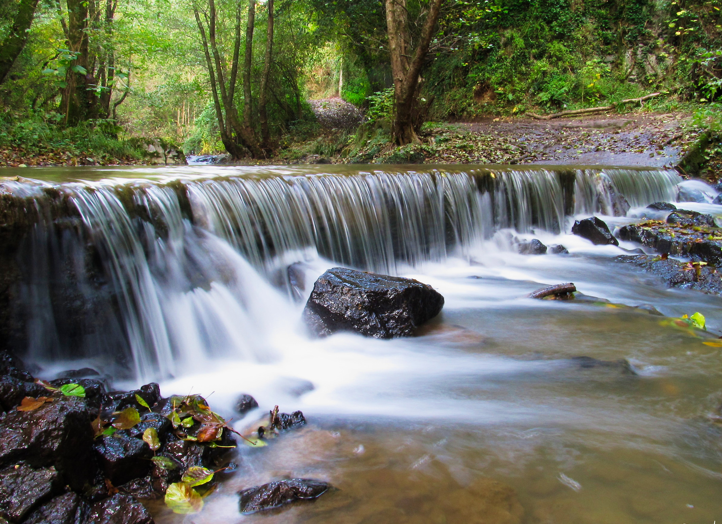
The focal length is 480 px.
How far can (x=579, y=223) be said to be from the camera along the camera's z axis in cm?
874

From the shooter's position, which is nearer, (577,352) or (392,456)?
(392,456)

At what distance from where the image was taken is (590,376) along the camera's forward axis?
3522 millimetres

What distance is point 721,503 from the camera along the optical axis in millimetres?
2170

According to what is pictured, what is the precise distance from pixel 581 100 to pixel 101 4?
1916cm

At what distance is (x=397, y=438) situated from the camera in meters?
2.90

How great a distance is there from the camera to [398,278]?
4.82 metres

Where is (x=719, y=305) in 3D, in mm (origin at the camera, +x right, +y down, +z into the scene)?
(3988, 478, 5172)

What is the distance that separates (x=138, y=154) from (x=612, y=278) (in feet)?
37.0

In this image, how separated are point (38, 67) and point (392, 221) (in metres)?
14.6

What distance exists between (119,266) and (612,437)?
157 inches

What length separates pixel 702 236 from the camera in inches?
287

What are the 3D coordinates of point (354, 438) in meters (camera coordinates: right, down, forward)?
(-0.04, 1.08, 2.92)

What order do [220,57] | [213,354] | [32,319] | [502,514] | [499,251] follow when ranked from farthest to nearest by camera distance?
[220,57] → [499,251] → [213,354] → [32,319] → [502,514]

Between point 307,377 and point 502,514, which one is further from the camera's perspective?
point 307,377

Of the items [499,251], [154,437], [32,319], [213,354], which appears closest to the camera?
[154,437]

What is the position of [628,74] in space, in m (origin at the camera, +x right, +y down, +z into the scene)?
(10.64, -7.46, 18.55)

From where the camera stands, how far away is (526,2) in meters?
19.9

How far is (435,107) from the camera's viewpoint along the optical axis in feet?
70.9

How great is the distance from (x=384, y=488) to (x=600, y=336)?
9.23ft

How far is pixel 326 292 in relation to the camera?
4.71 metres

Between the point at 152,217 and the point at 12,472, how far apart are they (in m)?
2.86

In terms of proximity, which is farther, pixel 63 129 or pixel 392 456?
pixel 63 129
